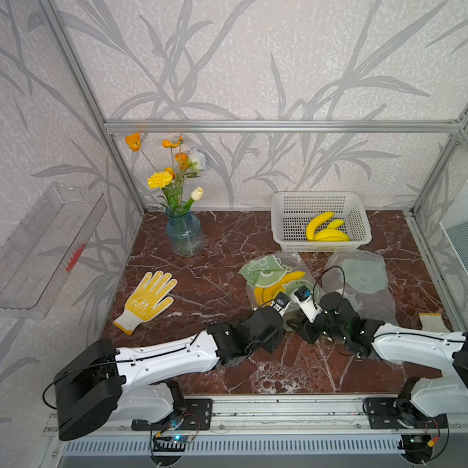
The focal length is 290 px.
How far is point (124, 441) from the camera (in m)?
0.72
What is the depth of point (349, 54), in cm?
82.3
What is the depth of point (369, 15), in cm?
75.0
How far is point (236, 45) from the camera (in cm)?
80.0
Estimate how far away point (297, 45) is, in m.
0.80
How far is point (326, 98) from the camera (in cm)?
92.2
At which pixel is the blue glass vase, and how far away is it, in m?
(185, 234), 1.003 m
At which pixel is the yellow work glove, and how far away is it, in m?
(149, 299), 0.959 m
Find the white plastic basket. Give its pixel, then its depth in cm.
(293, 211), 120.0 cm
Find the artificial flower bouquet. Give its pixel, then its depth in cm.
(177, 198), 97.4 cm
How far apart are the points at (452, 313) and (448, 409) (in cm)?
49.7
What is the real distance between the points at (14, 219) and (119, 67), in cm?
51.0
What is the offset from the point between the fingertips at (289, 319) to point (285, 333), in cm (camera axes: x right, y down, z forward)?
-2.1, -0.4, -13.5
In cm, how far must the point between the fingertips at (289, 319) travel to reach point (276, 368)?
14.2
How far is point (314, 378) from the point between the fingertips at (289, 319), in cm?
17.4
